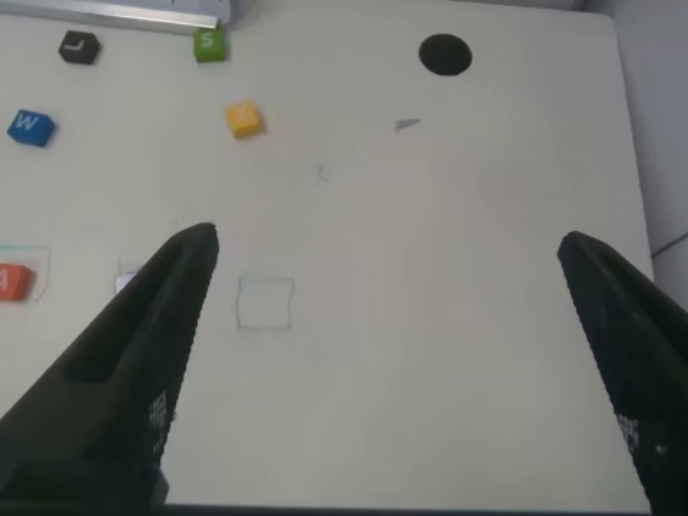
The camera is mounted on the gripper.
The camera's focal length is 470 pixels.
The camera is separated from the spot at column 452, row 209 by 45.2 cm.
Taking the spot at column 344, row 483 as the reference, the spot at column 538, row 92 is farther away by 13.3 cm.
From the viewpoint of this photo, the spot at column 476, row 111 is 49.2 cm away.
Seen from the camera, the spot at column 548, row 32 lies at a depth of 53.0 cm.
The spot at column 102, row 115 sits 48.1 cm from the camera.
